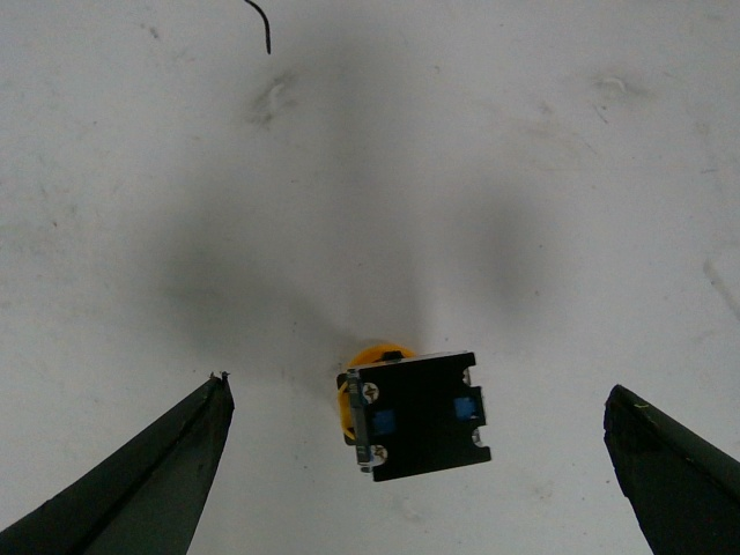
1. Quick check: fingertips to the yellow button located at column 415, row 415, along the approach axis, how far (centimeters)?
1.0
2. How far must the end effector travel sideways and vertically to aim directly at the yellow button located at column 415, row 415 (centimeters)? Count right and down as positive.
0.3, 2.1
